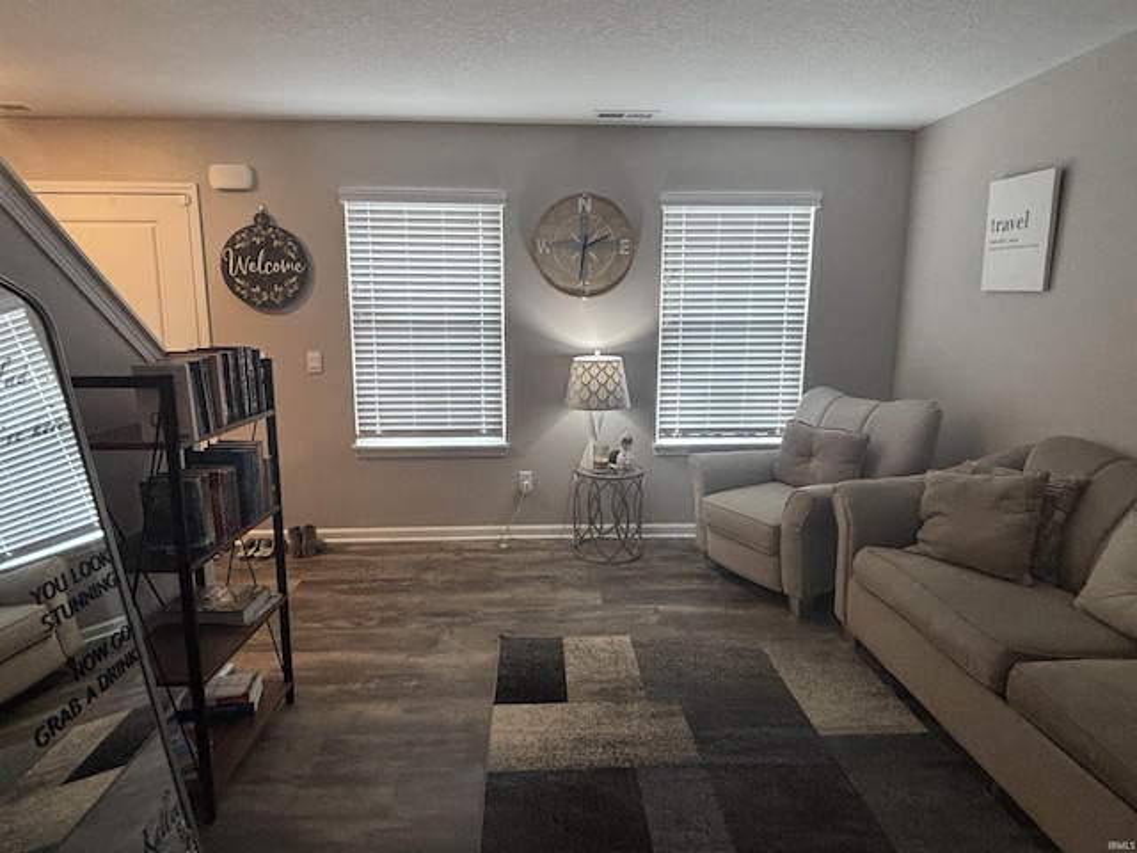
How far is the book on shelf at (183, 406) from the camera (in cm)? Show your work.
Edge pixels: (169, 358), (185, 445)
Actual size ~ 24.7 cm
Apparent size = sqrt((185 - 169)**2 + (445 - 358)**2) = 88 px
Focal length ~ 670 px
Distance from the camera = focal length * actual size / apparent size = 670 * 24.7 / 88 = 188.1 cm
